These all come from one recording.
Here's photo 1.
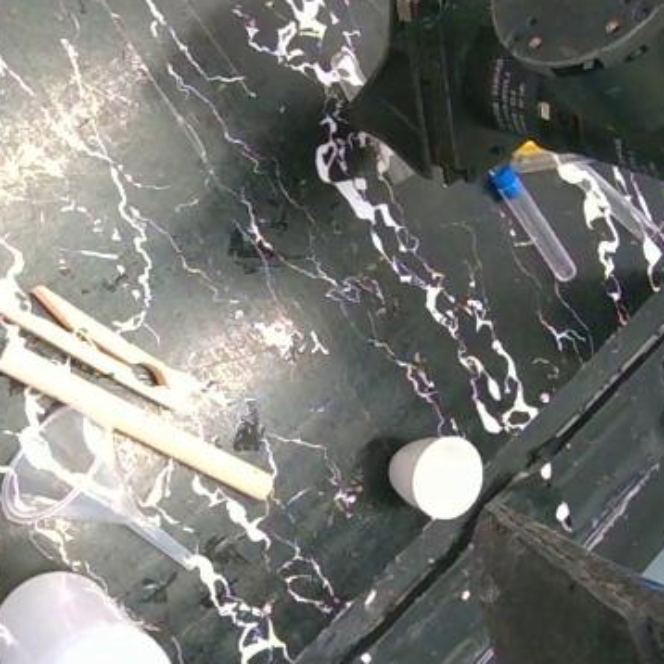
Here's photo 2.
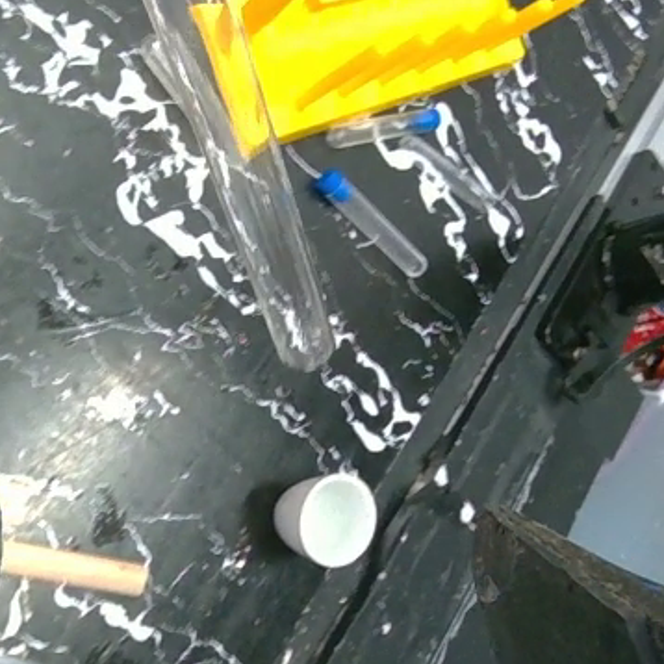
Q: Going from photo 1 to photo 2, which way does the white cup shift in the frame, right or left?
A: left
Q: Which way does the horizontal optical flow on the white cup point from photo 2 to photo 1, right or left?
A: right
